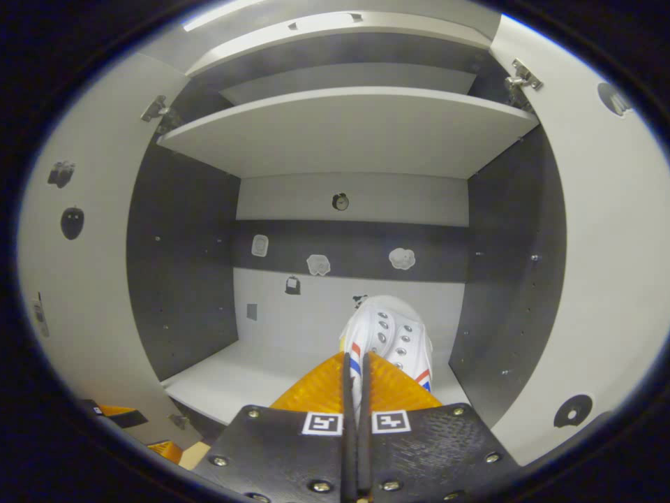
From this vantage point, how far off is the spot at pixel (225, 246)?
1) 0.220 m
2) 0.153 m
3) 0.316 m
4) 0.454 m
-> 4)
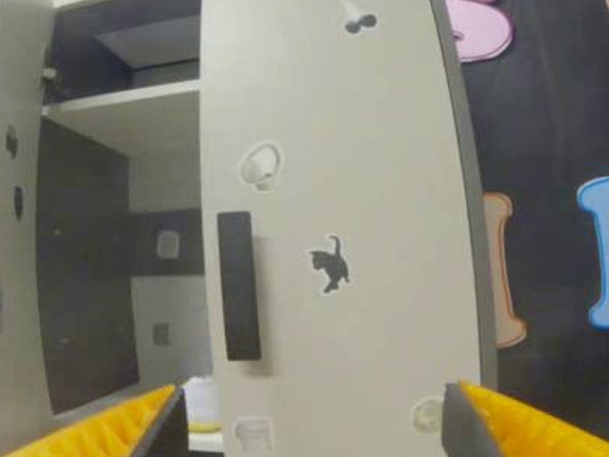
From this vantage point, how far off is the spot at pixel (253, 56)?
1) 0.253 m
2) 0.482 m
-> 2)
